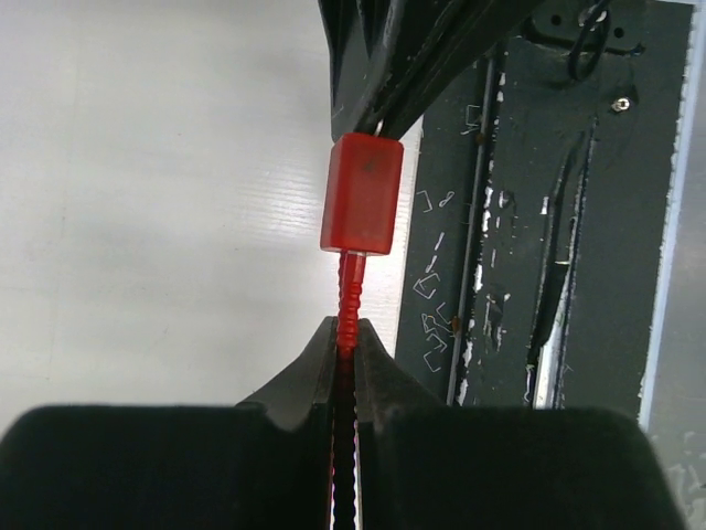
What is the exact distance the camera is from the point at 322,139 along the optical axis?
9.61 inches

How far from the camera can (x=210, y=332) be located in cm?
24.3

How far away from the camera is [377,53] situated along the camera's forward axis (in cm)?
10.1

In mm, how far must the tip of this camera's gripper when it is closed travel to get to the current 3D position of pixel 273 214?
115

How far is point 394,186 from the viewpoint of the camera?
0.368 ft

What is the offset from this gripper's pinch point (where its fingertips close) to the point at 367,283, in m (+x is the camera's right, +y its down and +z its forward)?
(0.011, -0.011, 0.102)

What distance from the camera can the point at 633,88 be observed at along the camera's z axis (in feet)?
0.850

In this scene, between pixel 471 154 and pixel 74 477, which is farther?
pixel 471 154

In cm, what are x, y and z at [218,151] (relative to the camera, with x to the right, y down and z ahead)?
(-7.6, -6.6, 23.8)

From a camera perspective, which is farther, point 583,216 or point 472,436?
point 583,216

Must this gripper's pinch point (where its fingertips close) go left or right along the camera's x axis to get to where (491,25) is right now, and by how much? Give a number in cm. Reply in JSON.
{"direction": "right", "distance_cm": 3.3}

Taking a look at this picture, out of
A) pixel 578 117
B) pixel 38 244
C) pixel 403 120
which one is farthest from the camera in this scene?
pixel 578 117

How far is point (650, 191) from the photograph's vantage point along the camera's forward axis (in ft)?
0.870

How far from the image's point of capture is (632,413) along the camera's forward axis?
272 mm

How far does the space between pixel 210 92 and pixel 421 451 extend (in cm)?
24.8

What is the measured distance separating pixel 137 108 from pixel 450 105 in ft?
0.601

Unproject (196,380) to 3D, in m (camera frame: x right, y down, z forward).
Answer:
(-0.090, 0.062, 0.243)

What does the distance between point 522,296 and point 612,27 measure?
16.9 cm

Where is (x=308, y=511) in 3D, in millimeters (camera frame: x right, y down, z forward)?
(-7, 36, 63)

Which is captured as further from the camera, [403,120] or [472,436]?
[403,120]

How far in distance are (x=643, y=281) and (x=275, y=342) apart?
23.2 centimetres

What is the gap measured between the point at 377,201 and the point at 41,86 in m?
0.222

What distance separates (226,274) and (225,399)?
0.072 meters

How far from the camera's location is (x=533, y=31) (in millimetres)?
249

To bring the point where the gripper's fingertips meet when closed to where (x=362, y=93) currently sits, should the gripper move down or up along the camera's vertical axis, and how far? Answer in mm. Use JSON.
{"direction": "up", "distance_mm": 65}

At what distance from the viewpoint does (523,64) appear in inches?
10.00

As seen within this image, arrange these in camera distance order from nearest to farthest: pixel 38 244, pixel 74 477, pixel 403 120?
pixel 74 477
pixel 403 120
pixel 38 244
